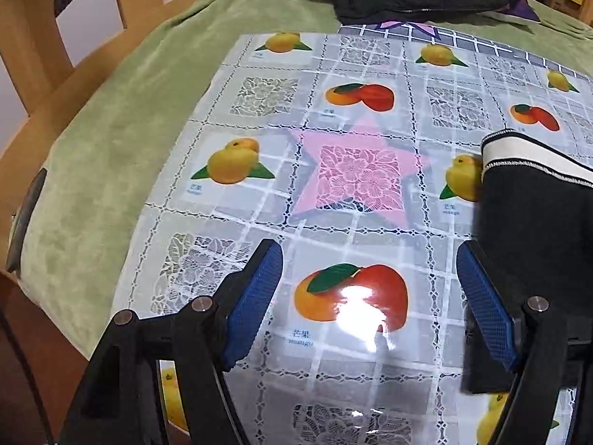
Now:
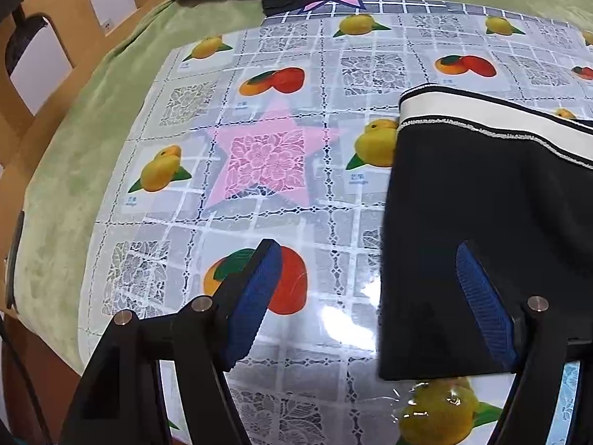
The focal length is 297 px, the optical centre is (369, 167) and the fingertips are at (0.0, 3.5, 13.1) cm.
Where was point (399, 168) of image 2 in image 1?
[487, 204]
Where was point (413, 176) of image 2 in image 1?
[500, 213]
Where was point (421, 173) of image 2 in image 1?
[506, 211]
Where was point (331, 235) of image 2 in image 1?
[428, 259]
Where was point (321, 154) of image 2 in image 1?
[415, 179]
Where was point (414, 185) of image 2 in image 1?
[501, 221]
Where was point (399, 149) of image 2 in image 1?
[485, 186]
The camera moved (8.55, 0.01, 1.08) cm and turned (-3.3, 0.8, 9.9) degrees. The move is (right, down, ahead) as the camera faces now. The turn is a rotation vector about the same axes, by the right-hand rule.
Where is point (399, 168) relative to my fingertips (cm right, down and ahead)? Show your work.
Same point in image 1: (487, 204)
Lens distortion: too large to triangulate
Depth by eye ≈ 22.0 cm
Right of the camera = (x − centre x) × depth / focal length = (399 − 369) × 22.0 / 297 = 2.2 cm
Down from the camera = (y − centre y) × depth / focal length = (168 − 167) × 22.0 / 297 = 0.1 cm
From the fingertips = (right, down, depth) − fingertips = (2.2, 0.1, 22.0) − (0.0, 3.5, 13.1) = (2.2, -3.4, 8.9) cm
Between the fingers? no
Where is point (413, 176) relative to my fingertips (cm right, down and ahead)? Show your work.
Same point in image 1: (500, 213)
Lens distortion: too large to triangulate
Depth by eye ≈ 21.3 cm
Right of the camera = (x − centre x) × depth / focal length = (413 − 369) × 21.3 / 297 = 3.2 cm
Down from the camera = (y − centre y) × depth / focal length = (176 − 167) × 21.3 / 297 = 0.6 cm
From the fingertips = (right, down, depth) − fingertips = (3.2, 0.6, 21.3) − (0.0, 3.5, 13.1) = (3.2, -2.9, 8.2) cm
Between the fingers? no
